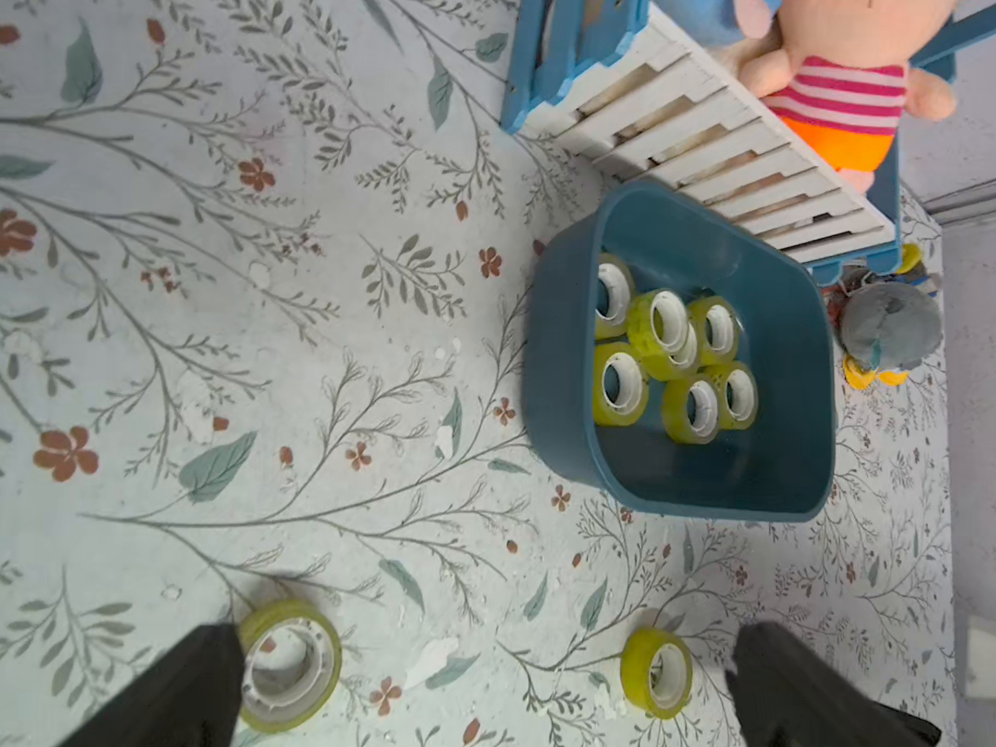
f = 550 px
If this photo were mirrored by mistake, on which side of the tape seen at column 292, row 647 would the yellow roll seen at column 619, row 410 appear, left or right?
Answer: Left.
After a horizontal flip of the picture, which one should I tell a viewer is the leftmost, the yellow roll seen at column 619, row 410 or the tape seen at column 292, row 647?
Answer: The yellow roll.
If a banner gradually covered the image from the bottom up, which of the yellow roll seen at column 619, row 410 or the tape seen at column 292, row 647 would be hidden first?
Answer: The tape.
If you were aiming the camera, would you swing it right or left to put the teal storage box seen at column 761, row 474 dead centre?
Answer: Right.
